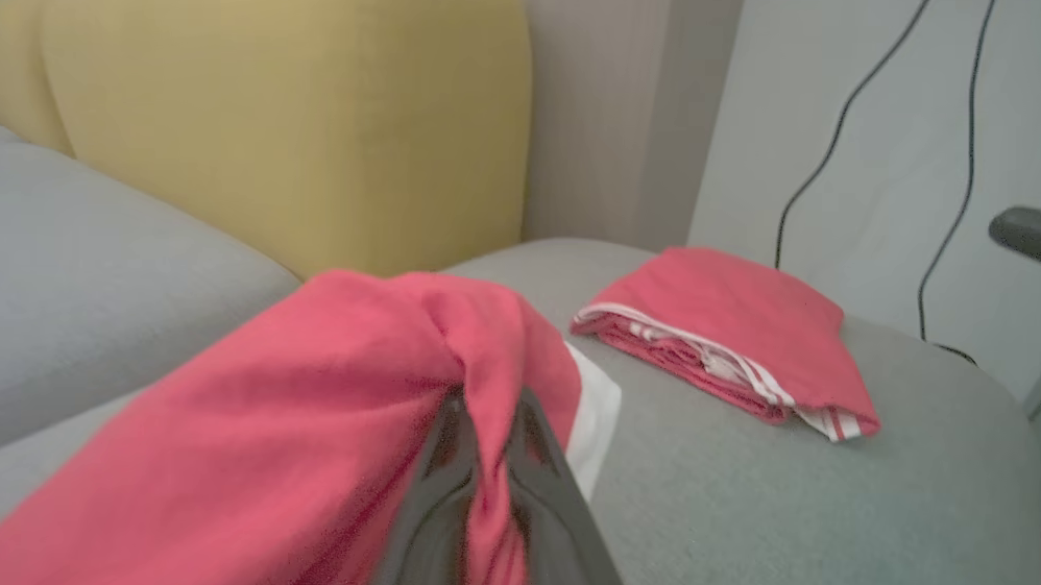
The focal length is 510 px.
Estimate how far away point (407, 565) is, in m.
0.07
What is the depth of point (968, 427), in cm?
33.2
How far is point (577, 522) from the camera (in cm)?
7.0
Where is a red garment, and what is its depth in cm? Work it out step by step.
Pixel: (708, 312)
Edge pixels: (624, 277), (866, 389)
Span in pixels = √((866 - 624)² + (389 - 277)²) = 267 px
Real span ≈ 17.9 cm
Depth = focal length · real span / span in pixels = 510 · 17.9 / 267 = 34.2 cm
